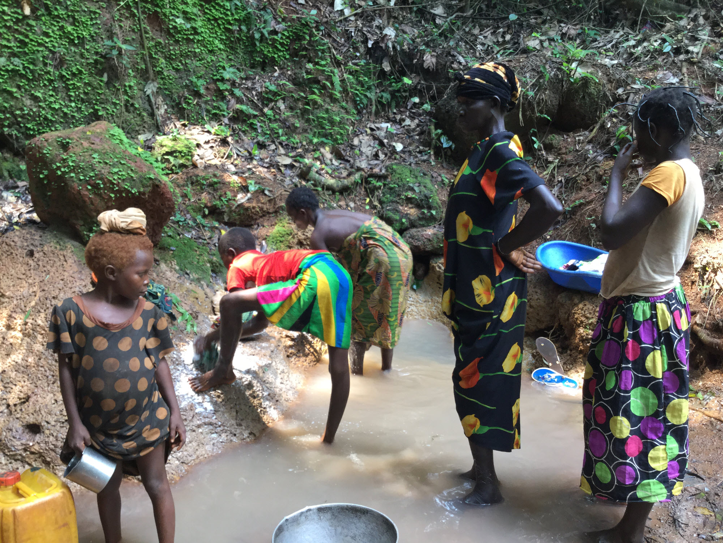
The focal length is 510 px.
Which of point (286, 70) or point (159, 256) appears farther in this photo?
point (286, 70)

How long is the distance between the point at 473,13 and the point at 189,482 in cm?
830

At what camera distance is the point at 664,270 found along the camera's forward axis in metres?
2.11

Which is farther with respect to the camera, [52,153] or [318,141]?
[318,141]

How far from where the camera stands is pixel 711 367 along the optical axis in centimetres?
390

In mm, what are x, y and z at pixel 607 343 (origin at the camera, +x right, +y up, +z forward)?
(1082, -316, 2240)

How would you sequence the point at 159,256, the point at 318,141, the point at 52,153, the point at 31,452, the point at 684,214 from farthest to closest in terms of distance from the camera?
the point at 318,141 > the point at 159,256 > the point at 52,153 > the point at 31,452 > the point at 684,214

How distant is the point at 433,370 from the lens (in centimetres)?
460

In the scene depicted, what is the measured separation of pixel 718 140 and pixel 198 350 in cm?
587

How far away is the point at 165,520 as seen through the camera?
206 centimetres

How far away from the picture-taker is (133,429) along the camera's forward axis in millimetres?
1944

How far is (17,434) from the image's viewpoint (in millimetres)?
2639

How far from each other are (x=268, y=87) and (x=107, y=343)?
5.47 metres

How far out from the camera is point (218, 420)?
3145 mm

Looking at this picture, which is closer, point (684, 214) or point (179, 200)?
point (684, 214)

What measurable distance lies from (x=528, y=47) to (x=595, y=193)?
116 inches

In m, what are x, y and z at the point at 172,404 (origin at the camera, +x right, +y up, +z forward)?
(-0.78, -0.55, 2.11)

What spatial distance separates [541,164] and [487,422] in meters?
4.99

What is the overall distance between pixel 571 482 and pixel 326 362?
2.30 metres

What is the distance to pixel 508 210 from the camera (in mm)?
2438

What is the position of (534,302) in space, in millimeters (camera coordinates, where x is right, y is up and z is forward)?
(1733, -313, 5086)

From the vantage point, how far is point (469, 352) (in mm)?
2496

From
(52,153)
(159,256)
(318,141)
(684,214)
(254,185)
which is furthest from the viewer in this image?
(318,141)
